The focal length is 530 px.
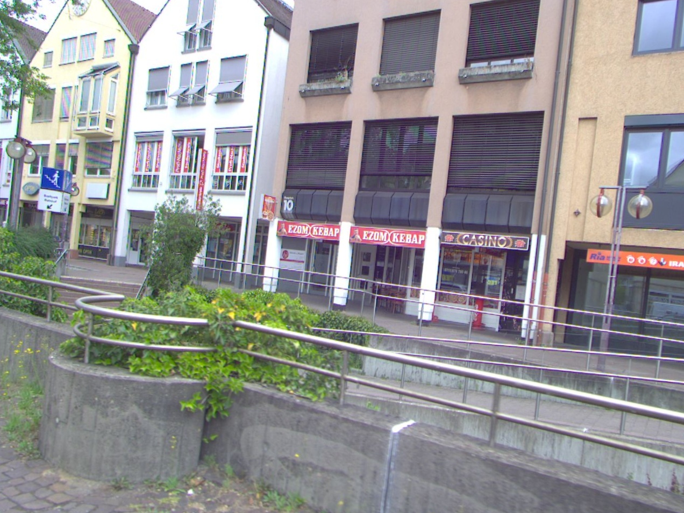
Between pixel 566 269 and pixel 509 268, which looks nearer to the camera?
pixel 566 269

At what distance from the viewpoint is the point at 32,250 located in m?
17.2

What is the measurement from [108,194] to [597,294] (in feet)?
85.4

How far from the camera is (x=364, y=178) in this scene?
18896mm

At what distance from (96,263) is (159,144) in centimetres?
759

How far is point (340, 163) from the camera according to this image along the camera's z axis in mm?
21110

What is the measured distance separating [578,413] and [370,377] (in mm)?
5225

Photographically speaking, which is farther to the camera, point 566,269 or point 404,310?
point 404,310

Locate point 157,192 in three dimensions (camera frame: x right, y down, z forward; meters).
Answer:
(-9.50, -3.14, 28.48)

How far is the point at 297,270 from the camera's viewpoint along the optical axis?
85.2 ft

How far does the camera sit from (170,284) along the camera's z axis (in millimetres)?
18306

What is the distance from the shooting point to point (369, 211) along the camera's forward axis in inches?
706

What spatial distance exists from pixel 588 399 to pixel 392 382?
455cm

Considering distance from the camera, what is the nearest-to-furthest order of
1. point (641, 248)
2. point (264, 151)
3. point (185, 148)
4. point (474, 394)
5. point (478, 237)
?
point (474, 394) → point (641, 248) → point (478, 237) → point (264, 151) → point (185, 148)

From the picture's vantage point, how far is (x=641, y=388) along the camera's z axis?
392 inches

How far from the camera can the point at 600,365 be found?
11.4 metres

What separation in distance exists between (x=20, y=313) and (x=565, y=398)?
31.9ft

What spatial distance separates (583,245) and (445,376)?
5864 millimetres

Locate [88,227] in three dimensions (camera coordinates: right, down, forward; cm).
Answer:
(-1846, -202, 4057)

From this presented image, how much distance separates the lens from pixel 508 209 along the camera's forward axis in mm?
15157

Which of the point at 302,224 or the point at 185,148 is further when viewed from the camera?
the point at 185,148

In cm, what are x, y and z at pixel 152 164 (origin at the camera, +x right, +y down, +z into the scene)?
(-985, -463, 2896)

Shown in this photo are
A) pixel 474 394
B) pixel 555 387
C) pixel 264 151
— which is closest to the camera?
pixel 555 387
